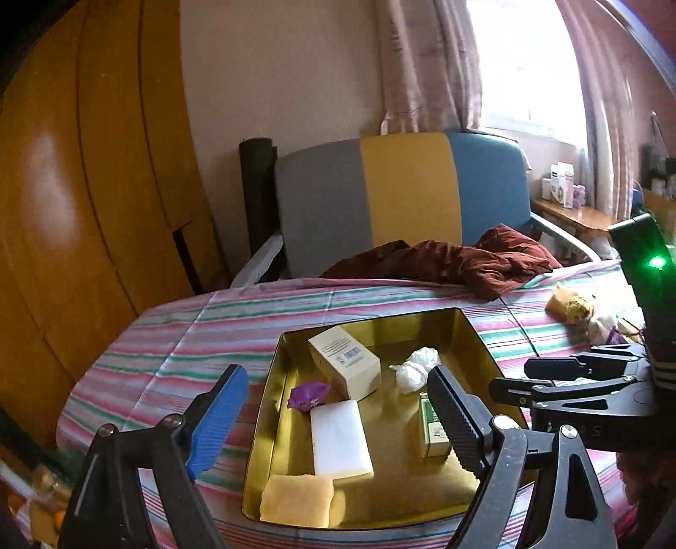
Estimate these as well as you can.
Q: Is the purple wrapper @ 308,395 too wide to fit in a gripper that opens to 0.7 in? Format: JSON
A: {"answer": true}
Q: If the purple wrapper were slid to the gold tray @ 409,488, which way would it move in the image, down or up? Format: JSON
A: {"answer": "down"}
